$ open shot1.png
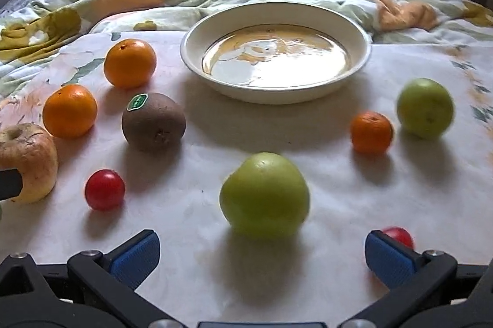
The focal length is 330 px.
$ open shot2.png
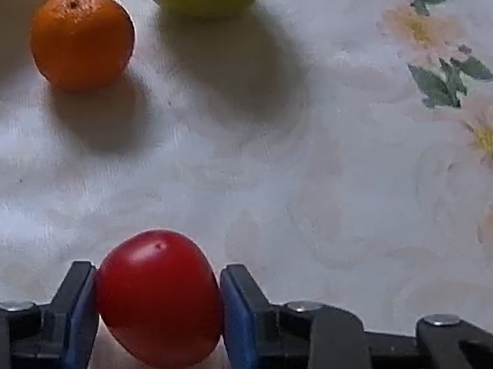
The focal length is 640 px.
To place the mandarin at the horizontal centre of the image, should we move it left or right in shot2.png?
right
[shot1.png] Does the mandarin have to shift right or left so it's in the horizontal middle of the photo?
left
